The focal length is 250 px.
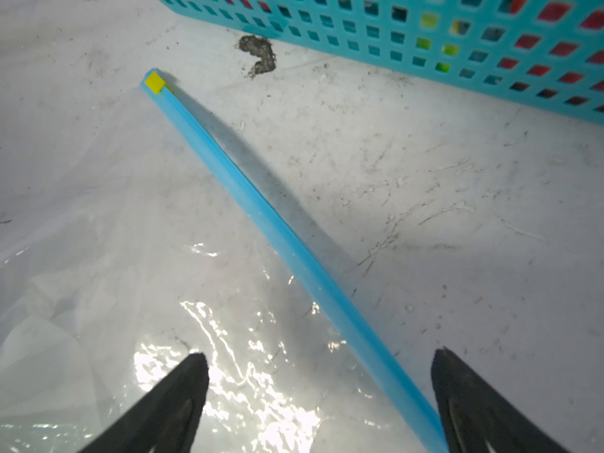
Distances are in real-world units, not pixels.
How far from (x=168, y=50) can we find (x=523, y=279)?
0.237 meters

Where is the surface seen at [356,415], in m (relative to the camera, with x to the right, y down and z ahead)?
(0.026, 0.082, 0.120)

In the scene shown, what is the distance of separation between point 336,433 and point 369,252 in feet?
0.265

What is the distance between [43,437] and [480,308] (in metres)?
0.245

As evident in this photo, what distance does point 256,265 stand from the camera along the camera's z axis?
0.139 m

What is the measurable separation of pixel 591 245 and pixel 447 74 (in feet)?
0.314

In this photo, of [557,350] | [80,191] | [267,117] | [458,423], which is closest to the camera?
[458,423]

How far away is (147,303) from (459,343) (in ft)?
0.538

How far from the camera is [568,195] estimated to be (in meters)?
0.108

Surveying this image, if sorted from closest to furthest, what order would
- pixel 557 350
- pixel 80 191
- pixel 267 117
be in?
1. pixel 557 350
2. pixel 267 117
3. pixel 80 191

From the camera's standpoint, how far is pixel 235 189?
14.1 centimetres

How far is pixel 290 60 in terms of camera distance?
148 millimetres

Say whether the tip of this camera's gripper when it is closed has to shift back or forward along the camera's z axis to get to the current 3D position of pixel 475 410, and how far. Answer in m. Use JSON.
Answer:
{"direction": "back", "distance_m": 0.027}

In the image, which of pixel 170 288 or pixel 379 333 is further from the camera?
pixel 170 288

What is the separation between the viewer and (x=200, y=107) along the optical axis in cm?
15.9

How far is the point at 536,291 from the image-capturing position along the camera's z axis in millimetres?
107

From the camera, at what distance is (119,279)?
0.158 meters

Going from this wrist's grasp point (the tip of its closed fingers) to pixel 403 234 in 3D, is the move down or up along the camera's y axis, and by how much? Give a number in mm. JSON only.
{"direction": "up", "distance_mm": 44}

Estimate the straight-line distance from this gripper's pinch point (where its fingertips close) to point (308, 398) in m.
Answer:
0.043

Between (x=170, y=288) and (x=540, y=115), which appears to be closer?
(x=540, y=115)

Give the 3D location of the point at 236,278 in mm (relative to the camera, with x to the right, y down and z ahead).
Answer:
(-35, 26, 141)

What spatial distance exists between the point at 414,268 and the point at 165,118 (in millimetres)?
169

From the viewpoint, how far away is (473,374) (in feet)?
0.249

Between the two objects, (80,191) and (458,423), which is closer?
(458,423)

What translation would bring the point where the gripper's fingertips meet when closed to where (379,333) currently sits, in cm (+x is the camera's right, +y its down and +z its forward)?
(3.2, 0.0, 2.5)

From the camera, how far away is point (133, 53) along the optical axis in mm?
177

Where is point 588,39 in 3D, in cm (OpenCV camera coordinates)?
(8.4, -5.1, 6.7)
